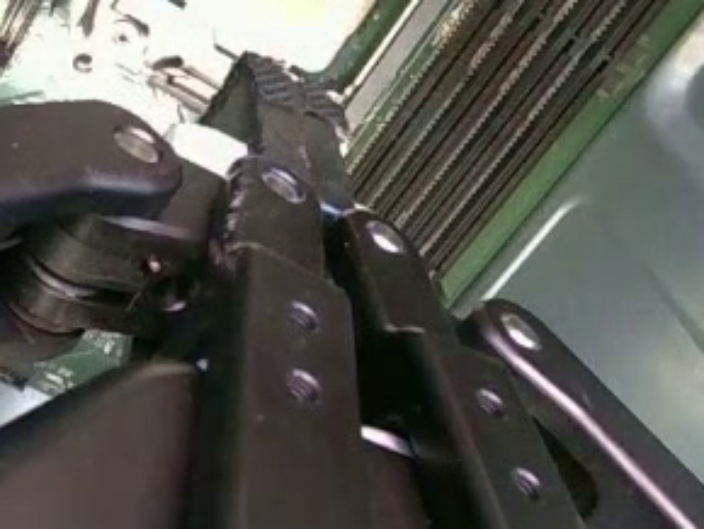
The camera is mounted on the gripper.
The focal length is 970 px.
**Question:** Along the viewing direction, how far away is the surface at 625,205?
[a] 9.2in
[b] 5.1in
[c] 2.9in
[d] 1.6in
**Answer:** [a] 9.2in

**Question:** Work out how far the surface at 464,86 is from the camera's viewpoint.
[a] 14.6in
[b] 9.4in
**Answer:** [b] 9.4in

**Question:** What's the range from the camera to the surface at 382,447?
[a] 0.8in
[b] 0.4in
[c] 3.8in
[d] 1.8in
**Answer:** [c] 3.8in

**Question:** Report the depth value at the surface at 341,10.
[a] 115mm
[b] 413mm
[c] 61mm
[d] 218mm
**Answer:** [d] 218mm

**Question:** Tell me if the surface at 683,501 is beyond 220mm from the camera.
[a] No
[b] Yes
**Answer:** [a] No

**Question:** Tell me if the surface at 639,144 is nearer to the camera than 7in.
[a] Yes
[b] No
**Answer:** [b] No

